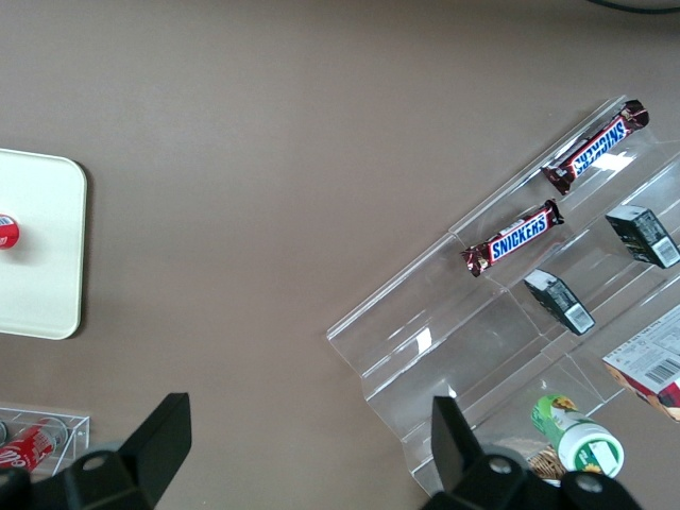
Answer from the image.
> Estimate how far from the lens the surface at (388,22) is. No need to be exact.
22 in
> The surface at (422,457) — depth? No need to be exact.
23 in
> Is the surface at (270,233) or the surface at (474,490) the nearer one?
the surface at (474,490)
> I'd like the distance from the camera to the surface at (324,197). No need to be exact.
24 in
